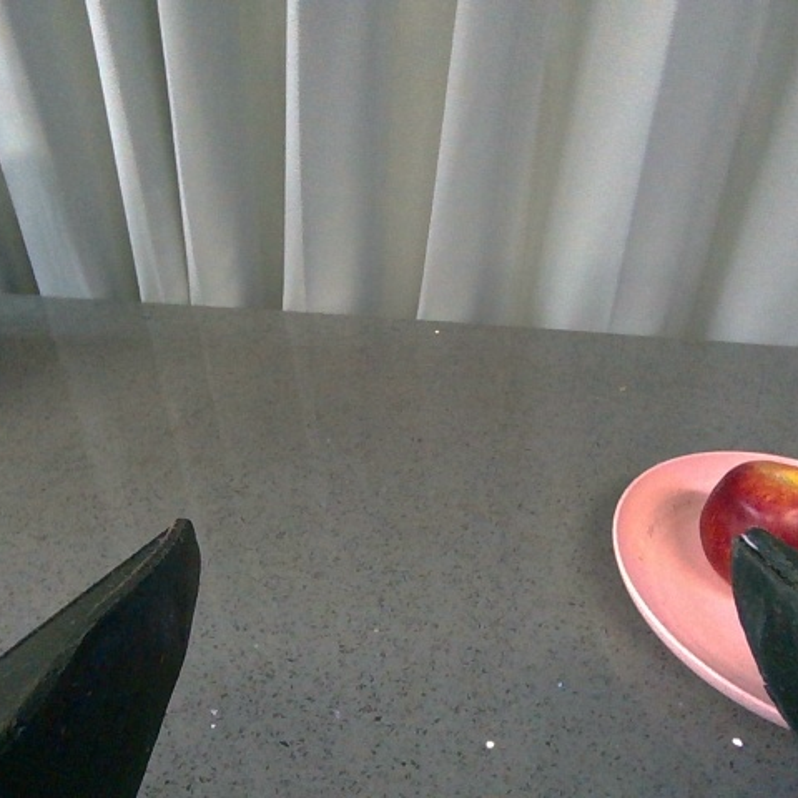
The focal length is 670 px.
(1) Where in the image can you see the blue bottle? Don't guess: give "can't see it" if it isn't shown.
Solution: can't see it
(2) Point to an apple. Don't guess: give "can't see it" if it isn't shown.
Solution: (777, 511)
